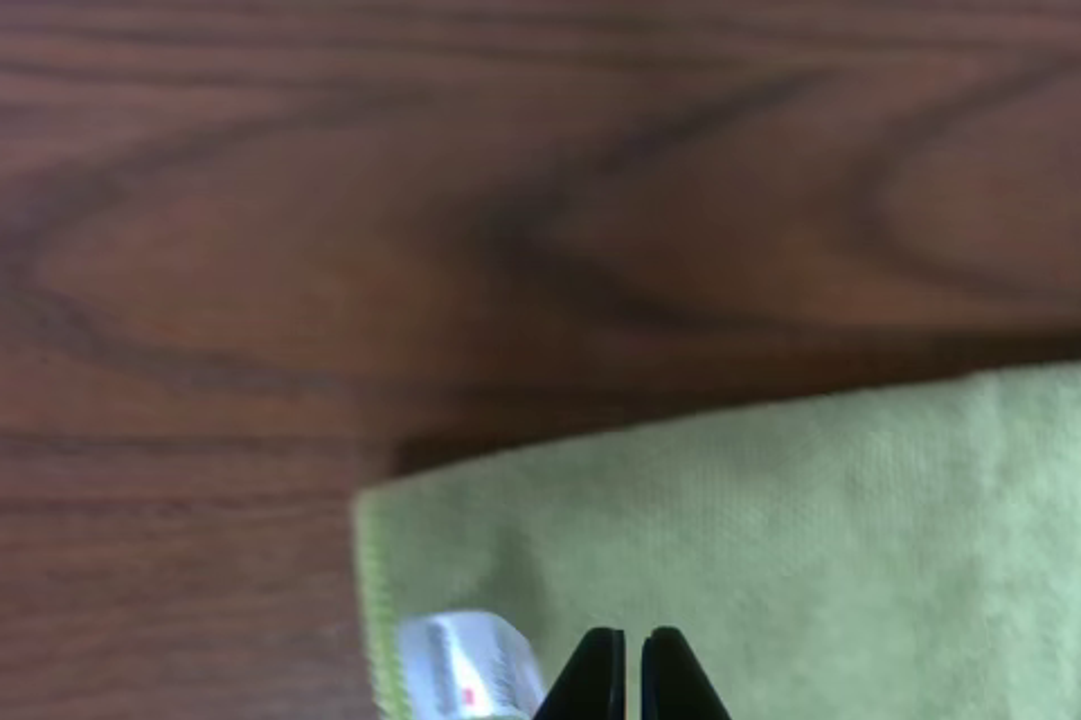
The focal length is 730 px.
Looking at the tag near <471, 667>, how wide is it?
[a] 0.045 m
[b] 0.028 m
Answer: b
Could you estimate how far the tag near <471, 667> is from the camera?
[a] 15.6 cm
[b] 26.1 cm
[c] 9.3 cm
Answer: a
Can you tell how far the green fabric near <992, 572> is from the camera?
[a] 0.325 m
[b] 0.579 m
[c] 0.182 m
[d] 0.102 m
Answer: c
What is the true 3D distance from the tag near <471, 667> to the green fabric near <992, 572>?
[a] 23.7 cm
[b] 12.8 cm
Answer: b
